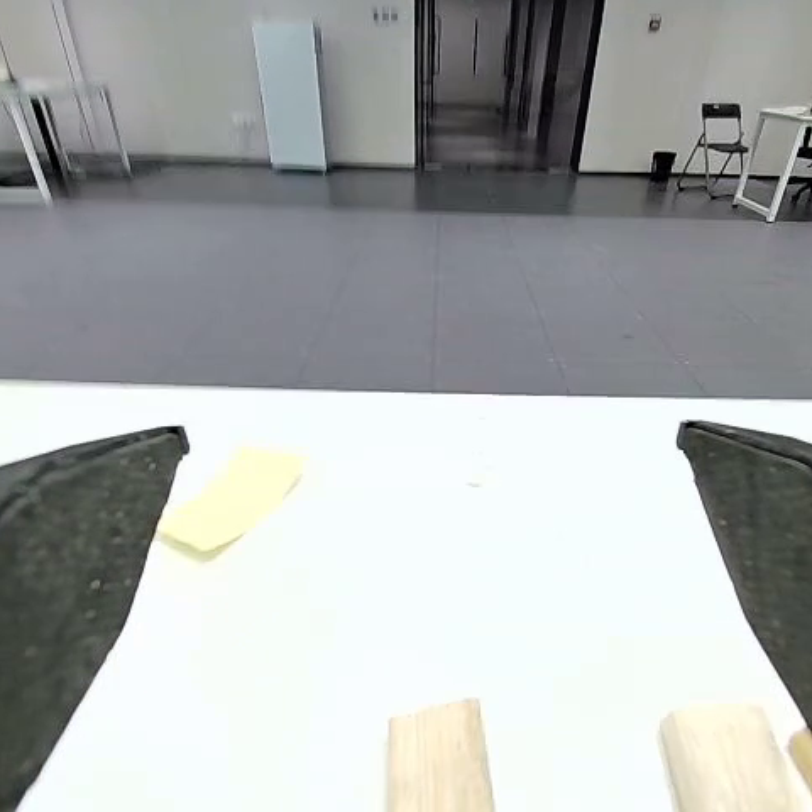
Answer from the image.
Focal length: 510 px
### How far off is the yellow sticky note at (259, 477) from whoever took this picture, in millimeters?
Maybe 331 mm.

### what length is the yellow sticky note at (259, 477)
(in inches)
Around 3.4 in long.

